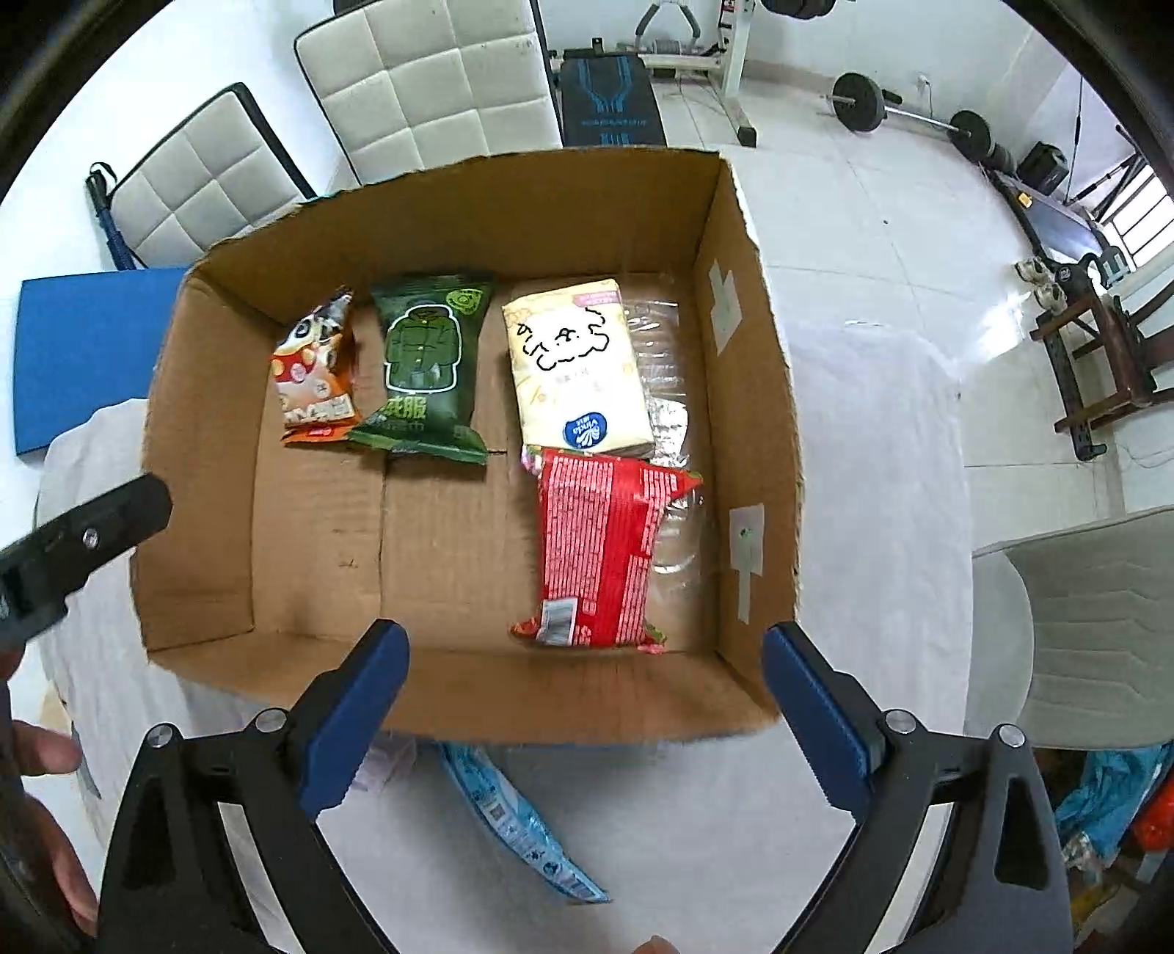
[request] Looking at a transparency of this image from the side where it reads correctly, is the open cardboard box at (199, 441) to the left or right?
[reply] left
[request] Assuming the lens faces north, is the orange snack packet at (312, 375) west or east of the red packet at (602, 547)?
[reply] west
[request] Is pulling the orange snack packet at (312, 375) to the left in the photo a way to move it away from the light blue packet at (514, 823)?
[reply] yes
